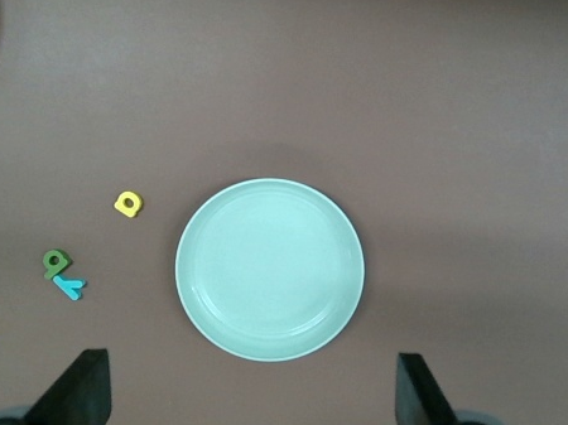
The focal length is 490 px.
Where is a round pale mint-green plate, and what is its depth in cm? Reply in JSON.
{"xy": [270, 265], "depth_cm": 53.7}
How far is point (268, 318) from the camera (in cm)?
54.4
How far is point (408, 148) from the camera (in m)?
0.525
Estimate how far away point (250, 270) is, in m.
0.537
